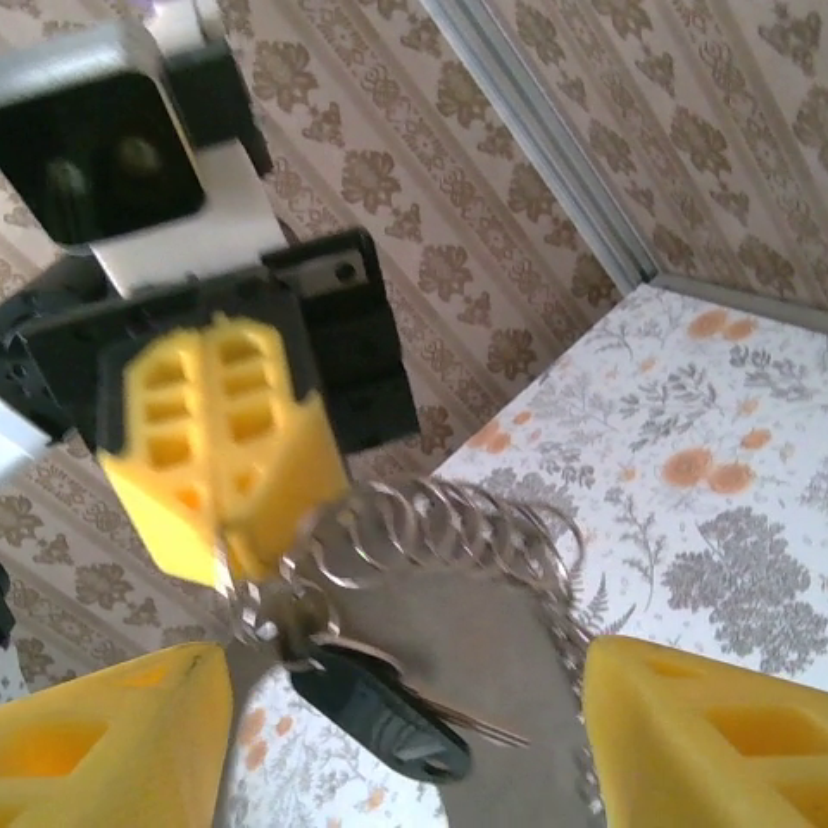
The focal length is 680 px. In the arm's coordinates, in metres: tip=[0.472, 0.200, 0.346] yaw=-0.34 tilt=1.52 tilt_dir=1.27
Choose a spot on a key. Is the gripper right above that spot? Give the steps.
Key: at (390, 708)
Spot straight below the gripper: below the picture
Gap right in the picture ≈ -0.027 m
Gap up in the picture ≈ 0.026 m
Picture right, in the arm's axes = (cos(yaw), sin(yaw)) = (cos(-0.34), sin(-0.34)) = (0.943, -0.333)
Picture up, in the arm's axes = (-sin(yaw), cos(yaw)) = (0.333, 0.943)
Move = gap right × picture right + gap up × picture up = -0.027 × (0.943, -0.333) + 0.026 × (0.333, 0.943) = (-0.017, 0.034) m
New position = tip + move = (0.472, 0.200) + (-0.017, 0.034) = (0.455, 0.234) m
Length of the move = √((-0.017)² + 0.034²) = 0.038 m
Lined up (within 0.02 m)? 0.038 ≥ 0.02, so no
